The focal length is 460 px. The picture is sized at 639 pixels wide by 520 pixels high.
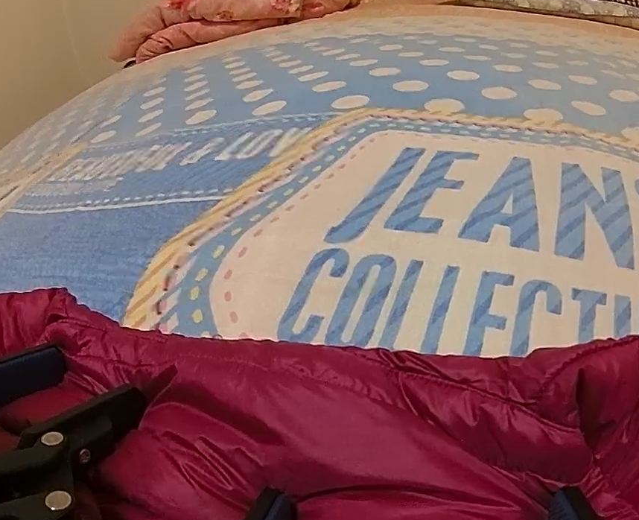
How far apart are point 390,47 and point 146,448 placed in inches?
21.56

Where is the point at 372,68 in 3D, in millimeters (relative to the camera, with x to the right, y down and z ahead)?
(44, -202, 449)

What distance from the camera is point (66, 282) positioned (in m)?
0.23

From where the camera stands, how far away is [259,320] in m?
0.18

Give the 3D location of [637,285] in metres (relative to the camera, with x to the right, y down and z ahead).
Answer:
(0.123, 0.004, 0.149)

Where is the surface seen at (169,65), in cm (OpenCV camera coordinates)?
(-30.0, -38.5, 80.2)

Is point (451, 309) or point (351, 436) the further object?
point (451, 309)

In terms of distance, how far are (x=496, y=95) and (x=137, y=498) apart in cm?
36.3

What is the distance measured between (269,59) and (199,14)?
1.798 feet

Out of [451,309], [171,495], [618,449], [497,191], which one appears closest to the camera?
[618,449]

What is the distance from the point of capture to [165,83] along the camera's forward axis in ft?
2.10

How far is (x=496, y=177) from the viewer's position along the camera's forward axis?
0.23 metres

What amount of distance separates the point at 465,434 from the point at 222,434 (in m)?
0.07

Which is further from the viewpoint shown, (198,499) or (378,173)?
(378,173)

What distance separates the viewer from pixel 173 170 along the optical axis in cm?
32.2

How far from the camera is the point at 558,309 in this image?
0.488 ft

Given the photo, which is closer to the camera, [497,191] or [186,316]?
[186,316]

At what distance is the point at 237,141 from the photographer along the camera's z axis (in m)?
0.34

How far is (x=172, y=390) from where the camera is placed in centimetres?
13.8

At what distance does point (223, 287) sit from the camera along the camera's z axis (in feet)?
0.64

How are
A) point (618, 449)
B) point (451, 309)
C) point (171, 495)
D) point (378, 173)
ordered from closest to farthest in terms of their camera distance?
point (618, 449) → point (171, 495) → point (451, 309) → point (378, 173)

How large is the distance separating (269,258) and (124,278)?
0.264 feet

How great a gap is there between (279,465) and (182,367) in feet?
0.16
